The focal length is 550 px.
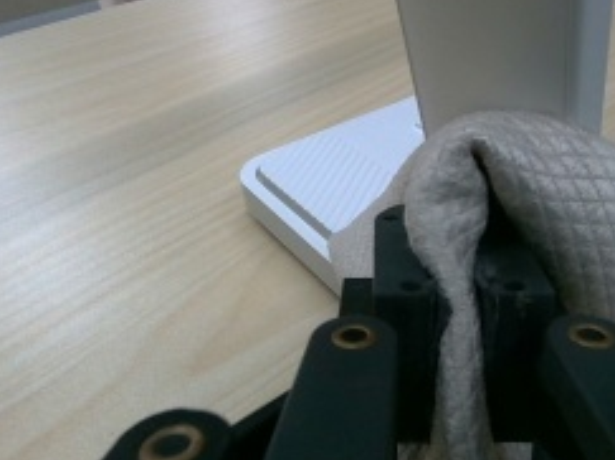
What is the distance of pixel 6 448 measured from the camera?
170mm

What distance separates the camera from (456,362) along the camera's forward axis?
7.9cm

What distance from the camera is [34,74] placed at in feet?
1.223

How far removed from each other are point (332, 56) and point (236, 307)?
210 mm

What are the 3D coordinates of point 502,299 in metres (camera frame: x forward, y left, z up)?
(0.076, -0.028, -0.010)

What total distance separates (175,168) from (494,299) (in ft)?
0.709

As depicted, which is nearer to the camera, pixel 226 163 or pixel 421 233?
pixel 421 233

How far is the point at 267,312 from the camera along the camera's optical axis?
194 mm

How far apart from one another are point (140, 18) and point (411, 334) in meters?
0.424

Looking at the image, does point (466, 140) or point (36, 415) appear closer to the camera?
point (466, 140)

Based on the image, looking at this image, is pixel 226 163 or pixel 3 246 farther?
pixel 226 163

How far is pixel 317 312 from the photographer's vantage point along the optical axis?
19.0cm

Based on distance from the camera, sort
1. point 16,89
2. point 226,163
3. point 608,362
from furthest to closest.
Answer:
point 16,89 → point 226,163 → point 608,362

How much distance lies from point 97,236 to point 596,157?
20.2 cm

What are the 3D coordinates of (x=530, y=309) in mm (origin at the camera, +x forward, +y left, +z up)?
(75, -32, -11)

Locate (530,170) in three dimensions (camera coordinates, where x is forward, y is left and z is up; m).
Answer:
(0.084, -0.036, 0.010)

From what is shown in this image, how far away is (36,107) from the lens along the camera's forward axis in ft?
1.103

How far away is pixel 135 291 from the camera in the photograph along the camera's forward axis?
210mm

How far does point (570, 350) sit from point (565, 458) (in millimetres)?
13

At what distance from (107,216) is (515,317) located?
20.7cm

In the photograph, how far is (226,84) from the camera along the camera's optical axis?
1.093 feet

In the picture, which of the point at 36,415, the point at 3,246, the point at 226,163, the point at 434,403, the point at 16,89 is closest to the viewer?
the point at 434,403

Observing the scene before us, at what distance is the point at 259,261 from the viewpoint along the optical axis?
213 mm
